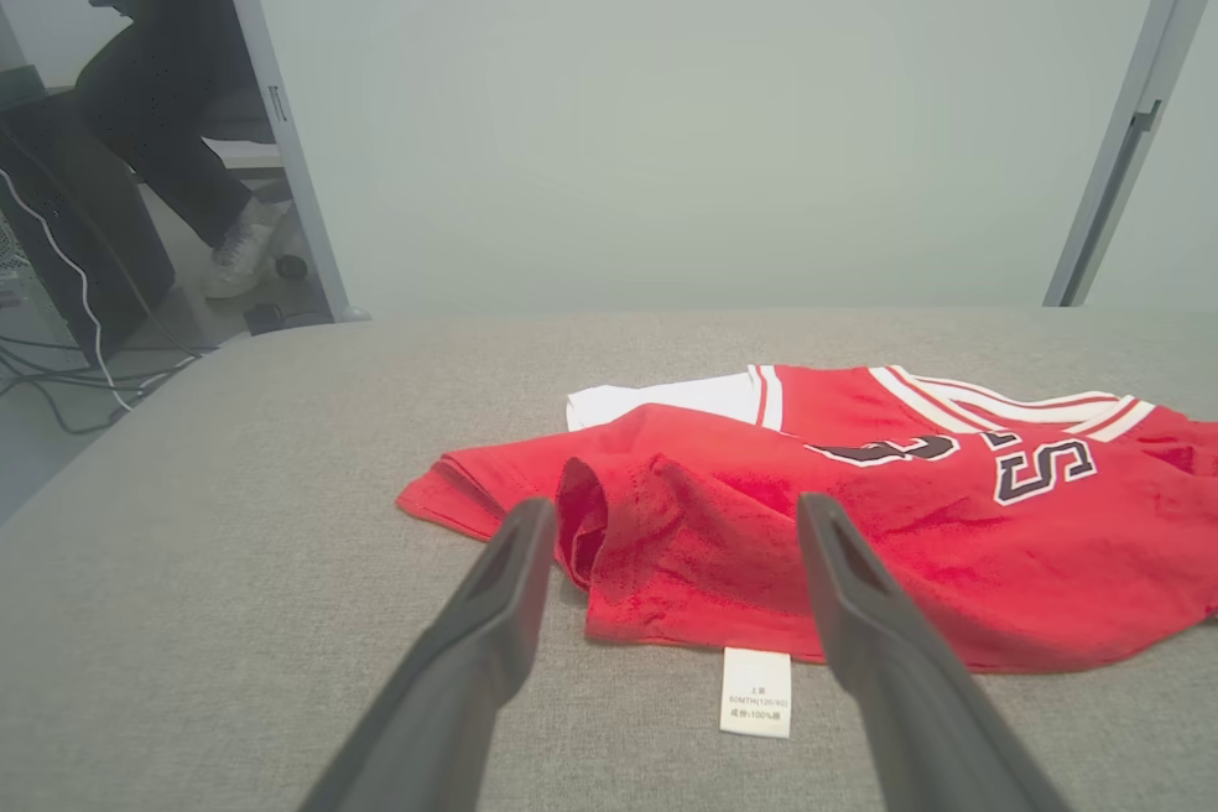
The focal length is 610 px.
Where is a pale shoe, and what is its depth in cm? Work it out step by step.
Location: (235, 250)
Edges: (226, 298), (258, 201)
Apparent span = sqrt((258 - 226)^2 + (298 - 201)^2) = 102 px
True span: about 27.0 cm
Distance from the camera = focal length * true span / apparent span = 610 * 27.0 / 102 = 161.5 cm
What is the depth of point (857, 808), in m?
0.209
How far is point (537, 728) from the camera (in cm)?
22.4
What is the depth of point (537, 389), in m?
0.396
